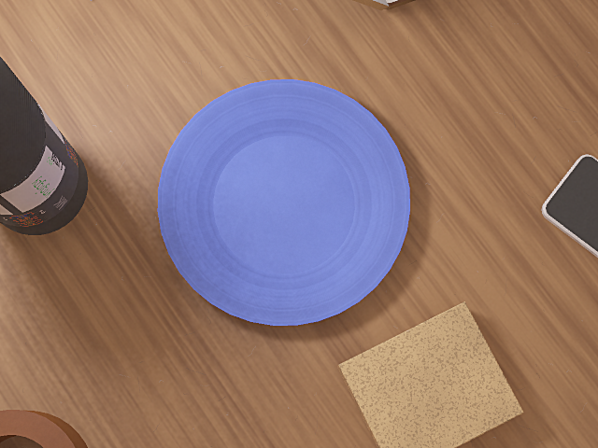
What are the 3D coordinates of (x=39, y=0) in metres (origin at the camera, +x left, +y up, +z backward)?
(0.231, 0.200, -0.915)

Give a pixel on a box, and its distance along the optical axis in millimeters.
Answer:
(431, 385), 821 millimeters

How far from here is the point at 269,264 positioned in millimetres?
865

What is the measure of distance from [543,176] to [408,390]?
8.78 inches

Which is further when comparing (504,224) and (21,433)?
(504,224)

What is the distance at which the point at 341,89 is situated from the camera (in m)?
0.900

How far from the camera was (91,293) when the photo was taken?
2.833ft

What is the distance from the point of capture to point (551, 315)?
2.827 ft

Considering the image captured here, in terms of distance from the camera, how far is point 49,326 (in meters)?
0.858

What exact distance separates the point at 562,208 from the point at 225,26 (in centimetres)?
33.3

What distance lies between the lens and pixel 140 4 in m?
0.914

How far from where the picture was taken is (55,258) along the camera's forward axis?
2.852 ft

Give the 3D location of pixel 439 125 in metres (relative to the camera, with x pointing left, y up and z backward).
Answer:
(-0.123, 0.086, -0.894)

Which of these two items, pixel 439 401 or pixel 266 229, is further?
pixel 266 229

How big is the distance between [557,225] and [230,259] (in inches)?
10.98

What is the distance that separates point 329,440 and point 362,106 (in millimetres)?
281

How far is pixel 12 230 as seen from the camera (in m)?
0.867
